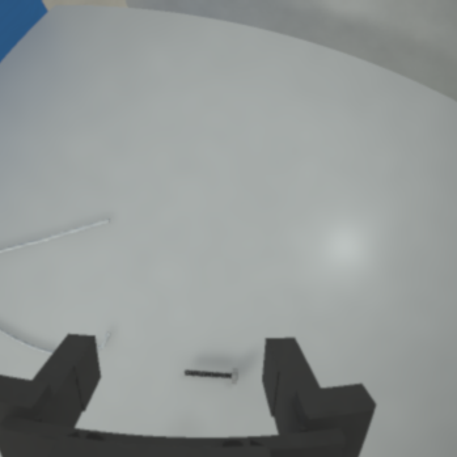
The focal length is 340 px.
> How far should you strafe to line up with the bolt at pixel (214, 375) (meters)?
0.017 meters to the right
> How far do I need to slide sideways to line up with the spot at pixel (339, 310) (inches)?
4.4 inches to the right
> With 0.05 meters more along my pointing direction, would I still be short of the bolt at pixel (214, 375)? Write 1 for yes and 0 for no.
1
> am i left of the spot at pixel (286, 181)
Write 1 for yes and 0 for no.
1
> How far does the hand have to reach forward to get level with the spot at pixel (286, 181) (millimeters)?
161 millimeters
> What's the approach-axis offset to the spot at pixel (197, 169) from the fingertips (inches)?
7.0 inches
